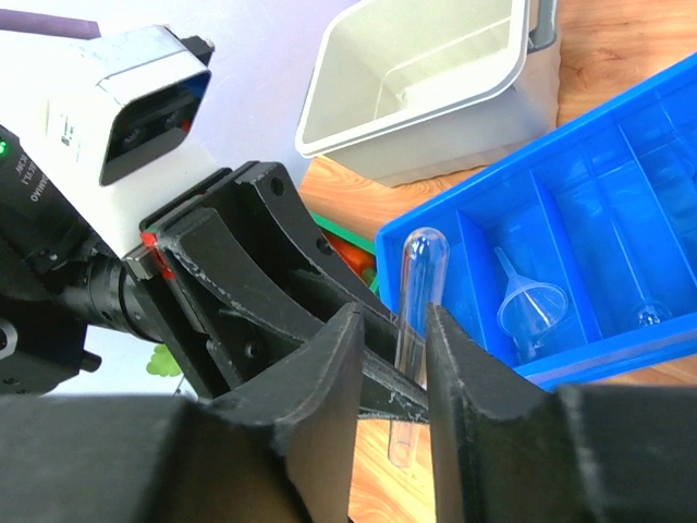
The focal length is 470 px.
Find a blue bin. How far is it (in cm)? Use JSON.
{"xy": [604, 217], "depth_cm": 43.4}
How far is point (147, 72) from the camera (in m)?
0.143
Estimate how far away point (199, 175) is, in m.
0.192
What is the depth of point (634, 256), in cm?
40.5
